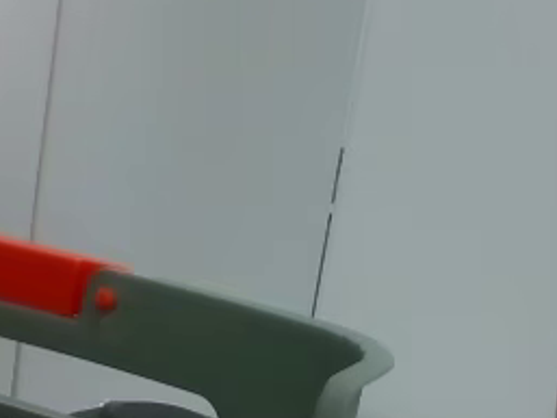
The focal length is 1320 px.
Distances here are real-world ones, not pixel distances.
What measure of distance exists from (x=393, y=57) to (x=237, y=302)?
0.550 m

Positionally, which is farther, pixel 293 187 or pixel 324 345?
pixel 293 187

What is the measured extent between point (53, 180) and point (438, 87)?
15.02 inches

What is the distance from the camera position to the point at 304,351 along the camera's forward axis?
1.476ft

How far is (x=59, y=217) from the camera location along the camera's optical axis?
690mm

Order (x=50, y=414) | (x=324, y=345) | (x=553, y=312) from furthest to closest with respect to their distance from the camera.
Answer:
(x=553, y=312) > (x=50, y=414) > (x=324, y=345)

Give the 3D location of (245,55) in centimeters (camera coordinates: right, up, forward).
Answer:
(-2.1, 9.6, 83.9)

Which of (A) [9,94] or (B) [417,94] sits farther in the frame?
(B) [417,94]

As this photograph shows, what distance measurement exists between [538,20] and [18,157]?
0.434m

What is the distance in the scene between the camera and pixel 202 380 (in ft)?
1.548

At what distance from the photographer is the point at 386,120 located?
992 millimetres

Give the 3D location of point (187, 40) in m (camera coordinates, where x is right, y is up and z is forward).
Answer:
(-0.053, 0.098, 0.772)

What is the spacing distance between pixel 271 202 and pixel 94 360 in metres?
0.442

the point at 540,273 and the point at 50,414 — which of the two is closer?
the point at 50,414

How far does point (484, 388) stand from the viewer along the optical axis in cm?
96.6

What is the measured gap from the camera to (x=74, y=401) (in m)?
0.747

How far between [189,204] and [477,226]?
24.8 cm

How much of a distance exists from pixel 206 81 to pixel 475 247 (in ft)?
0.880

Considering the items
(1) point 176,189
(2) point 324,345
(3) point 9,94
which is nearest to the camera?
(2) point 324,345

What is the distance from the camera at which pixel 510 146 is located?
37.49 inches

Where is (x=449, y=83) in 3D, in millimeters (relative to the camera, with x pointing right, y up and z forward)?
(122, 89, 970)

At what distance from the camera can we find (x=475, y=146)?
964mm

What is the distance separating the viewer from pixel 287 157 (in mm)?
928
